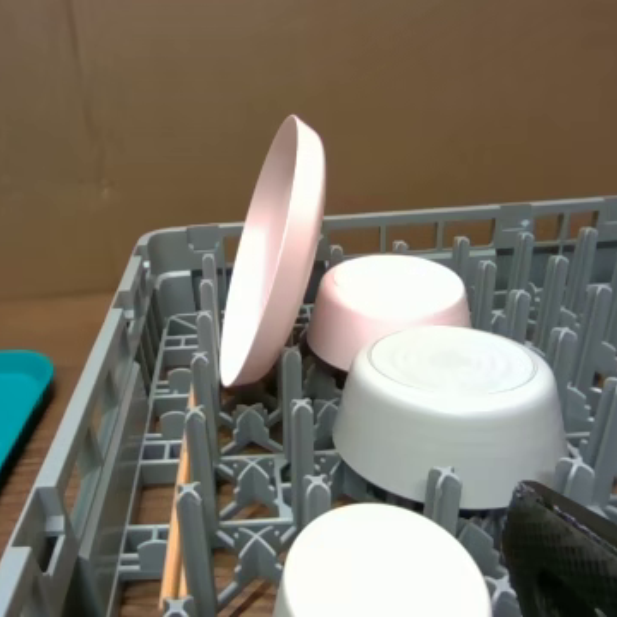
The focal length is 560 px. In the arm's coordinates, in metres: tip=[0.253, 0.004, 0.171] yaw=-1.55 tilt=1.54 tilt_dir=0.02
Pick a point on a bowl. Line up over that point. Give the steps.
Bowl: pixel (449, 401)
Going straight down, the gripper lands: below the image
Error right in the image ≈ 0.090 m
Error up in the image ≈ 0.133 m
Image right, in the arm's axes = (cos(yaw), sin(yaw)) = (cos(-1.55), sin(-1.55)) = (0.021, -1.000)
Image up, in the arm's axes = (-sin(yaw), cos(yaw)) = (1.000, 0.021)
Move = error right · image right + error up · image up = 0.090 · (0.021, -1.000) + 0.133 · (1.000, 0.021) = (0.135, -0.087) m
Goal = tip + move = (0.253, 0.004) + (0.135, -0.087) = (0.388, -0.083) m
Distance to move = √(0.135² + (-0.087)²) = 0.161 m
Already lined up (within 0.02 m)? 0.161 ≥ 0.02, so no
